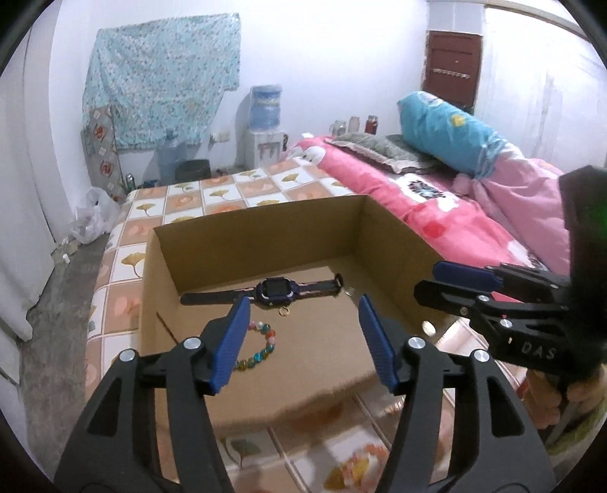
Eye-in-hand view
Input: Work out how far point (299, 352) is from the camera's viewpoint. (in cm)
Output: Estimated at 24.8cm.
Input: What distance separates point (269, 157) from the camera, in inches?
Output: It's 73.2in away.
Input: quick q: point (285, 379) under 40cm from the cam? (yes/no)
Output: Yes
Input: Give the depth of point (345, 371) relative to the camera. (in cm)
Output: It's about 23.0cm away.
